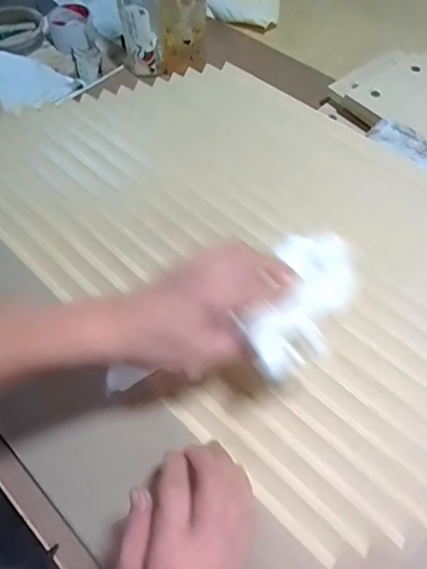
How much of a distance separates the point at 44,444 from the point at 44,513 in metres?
0.07

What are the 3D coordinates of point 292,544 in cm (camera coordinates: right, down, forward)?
(5.5, 17.8, 34.0)

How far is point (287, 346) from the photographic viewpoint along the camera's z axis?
1.108 ft

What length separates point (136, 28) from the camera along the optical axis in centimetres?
71.6

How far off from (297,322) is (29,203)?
35.6cm

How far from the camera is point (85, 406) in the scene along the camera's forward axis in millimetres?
439

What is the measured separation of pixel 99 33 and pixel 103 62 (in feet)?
0.29

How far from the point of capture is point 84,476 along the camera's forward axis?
460 mm

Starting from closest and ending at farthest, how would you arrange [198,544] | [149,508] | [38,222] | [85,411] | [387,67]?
[198,544]
[149,508]
[85,411]
[38,222]
[387,67]

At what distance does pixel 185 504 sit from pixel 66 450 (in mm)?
185

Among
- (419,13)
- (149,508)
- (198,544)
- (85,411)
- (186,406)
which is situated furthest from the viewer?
(419,13)

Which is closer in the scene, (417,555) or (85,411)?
(417,555)

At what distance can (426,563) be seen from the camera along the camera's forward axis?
1.209ft

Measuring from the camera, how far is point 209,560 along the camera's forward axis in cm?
30.0

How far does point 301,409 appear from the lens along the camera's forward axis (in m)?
0.40

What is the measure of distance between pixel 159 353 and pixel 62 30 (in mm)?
782

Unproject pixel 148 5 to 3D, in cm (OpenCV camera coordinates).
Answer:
(-10.1, -43.3, 70.0)

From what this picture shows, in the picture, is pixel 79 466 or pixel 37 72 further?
pixel 37 72

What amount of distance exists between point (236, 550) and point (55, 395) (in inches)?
8.58

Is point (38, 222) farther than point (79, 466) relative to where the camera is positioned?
Yes

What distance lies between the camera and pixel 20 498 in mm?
480

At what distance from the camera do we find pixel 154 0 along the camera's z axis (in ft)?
2.27

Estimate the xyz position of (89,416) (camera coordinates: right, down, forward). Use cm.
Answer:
(-11.3, 11.9, 44.1)
